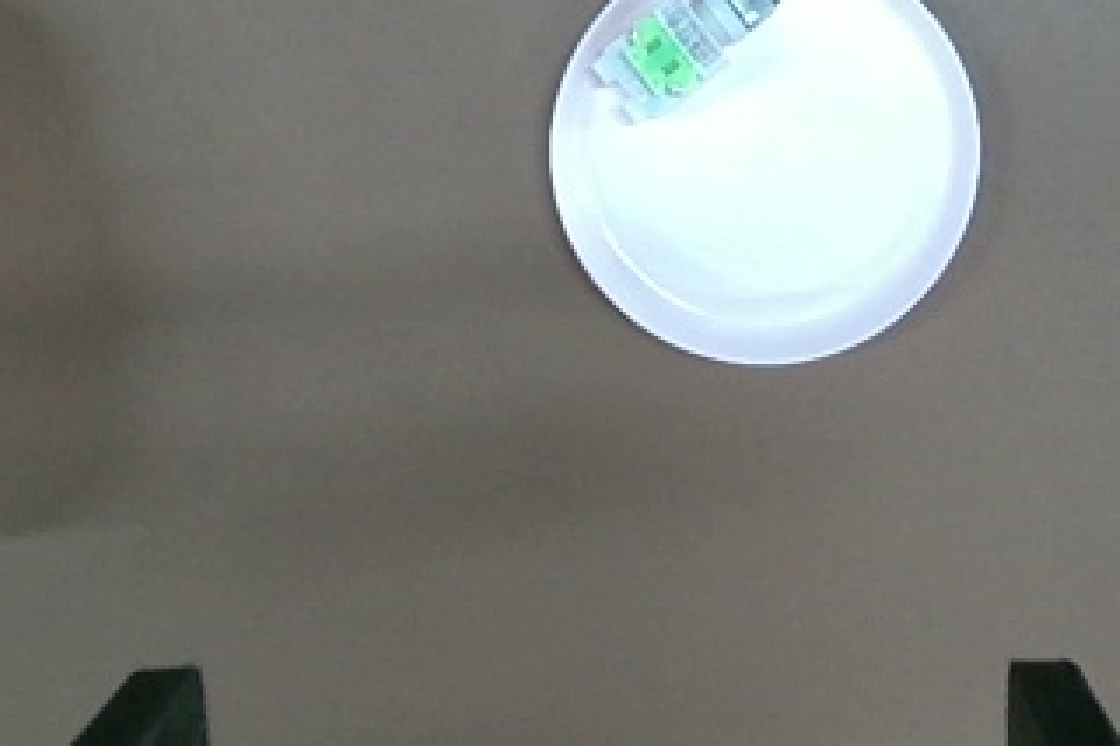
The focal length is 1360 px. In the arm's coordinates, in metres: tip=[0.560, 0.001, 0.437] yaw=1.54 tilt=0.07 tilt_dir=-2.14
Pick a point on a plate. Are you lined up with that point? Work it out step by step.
Plate: at (764, 222)
Going straight down, the gripper lands at: (722, 246)
Offset right in the image ≈ 0.019 m
Offset up in the image ≈ 0.011 m
Image right, in the arm's axes = (cos(yaw), sin(yaw)) = (cos(1.54), sin(1.54)) = (0.031, 1.000)
Image up, in the arm's axes = (-sin(yaw), cos(yaw)) = (-1.000, 0.031)
Move = offset right × image right + offset up × image up = 0.019 × (0.031, 1.000) + 0.011 × (-1.000, 0.031) = (-0.010, 0.019) m
New position = tip + move = (0.560, 0.001) + (-0.010, 0.019) = (0.550, 0.020) m
Length of the move = √((-0.010)² + 0.019²) = 0.021 m
Lined up (within 0.02 m)? 0.021 ≥ 0.02, so no
